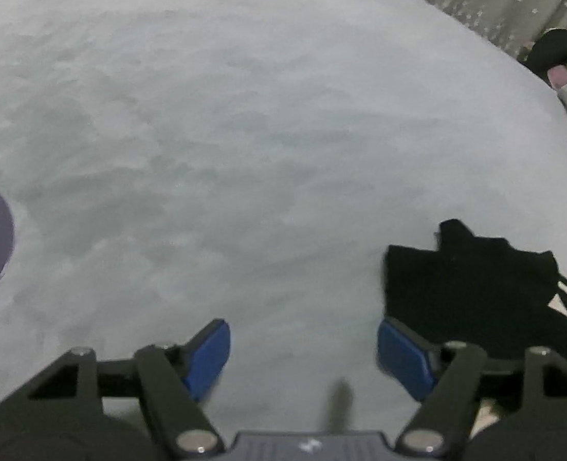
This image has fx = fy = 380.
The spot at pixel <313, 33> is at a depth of 47.5 cm.
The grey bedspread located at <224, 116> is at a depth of 29.0 cm.
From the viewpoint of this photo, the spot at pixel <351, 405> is 18.1 cm away.
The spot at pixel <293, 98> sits 34.2 cm from the camera.
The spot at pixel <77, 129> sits 23.2 cm from the camera.
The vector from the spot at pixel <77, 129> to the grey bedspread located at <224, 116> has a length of 11.5 cm.
